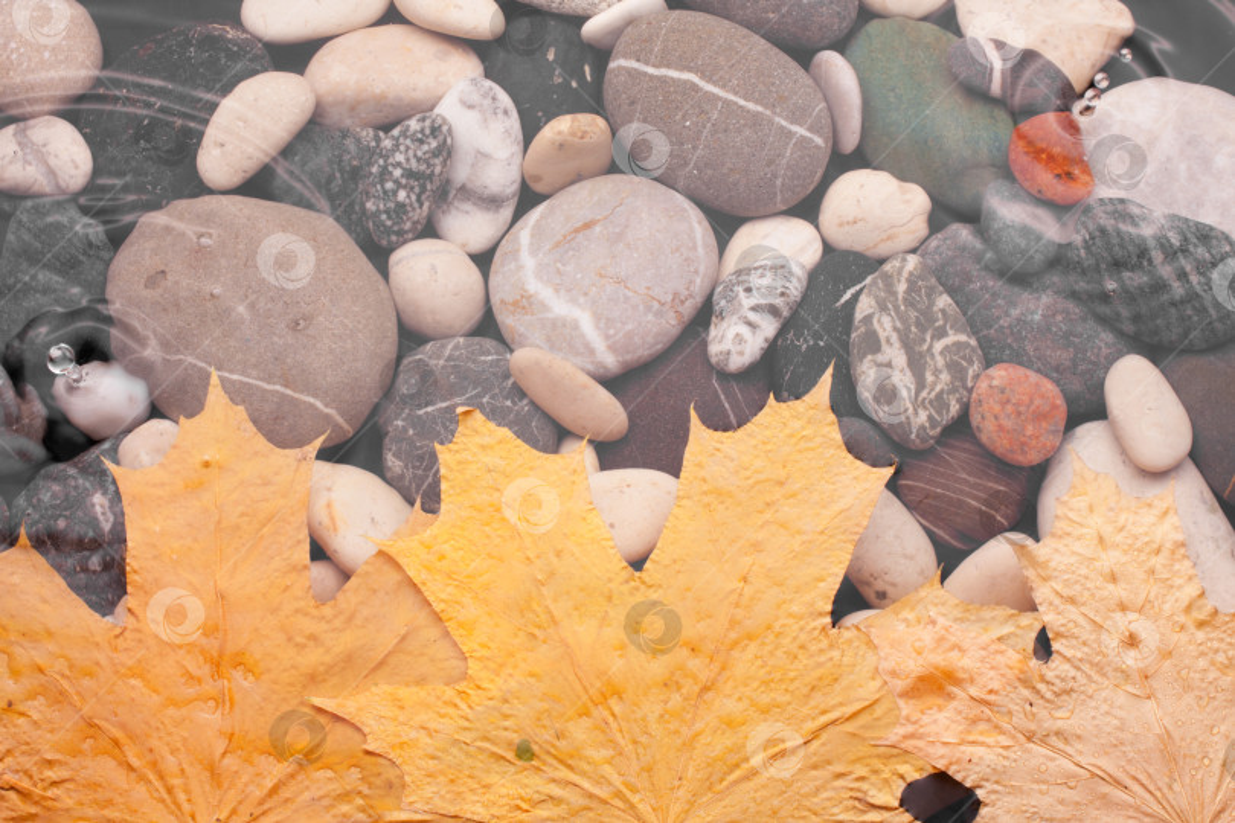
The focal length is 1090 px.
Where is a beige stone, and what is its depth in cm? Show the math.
Pixel: (386, 75)
Opposite edges: (313, 90), (477, 57)
Size in pixels = √((477 − 313)² + (90 − 57)²) = 167 px
Actual size ≈ 4.2 cm
Depth = focal length × actual size ÷ size in pixels = 1090 × 4.2 ÷ 167 = 27.4 cm
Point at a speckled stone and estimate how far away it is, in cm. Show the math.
Pixel: (603, 273)
Opposite edges: (493, 310), (712, 236)
Size in pixels = √((712 − 493)² + (310 − 236)²) = 231 px
Actual size ≈ 5.5 cm
Depth = focal length × actual size ÷ size in pixels = 1090 × 5.5 ÷ 231 = 26.0 cm
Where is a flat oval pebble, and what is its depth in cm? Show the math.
Pixel: (723, 99)
Opposite edges: (613, 51), (821, 179)
Size in pixels = √((821 − 613)² + (179 − 51)²) = 244 px
Actual size ≈ 5.9 cm
Depth = focal length × actual size ÷ size in pixels = 1090 × 5.9 ÷ 244 = 26.4 cm
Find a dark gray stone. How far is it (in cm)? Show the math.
Pixel: (441, 404)
Opposite edges: (381, 459), (510, 368)
Size in pixels = √((510 − 381)² + (459 − 368)²) = 158 px
Actual size ≈ 3.7 cm
Depth = focal length × actual size ÷ size in pixels = 1090 × 3.7 ÷ 158 = 25.5 cm
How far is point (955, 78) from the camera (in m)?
0.271
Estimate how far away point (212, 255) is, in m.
0.256
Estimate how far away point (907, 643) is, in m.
0.215
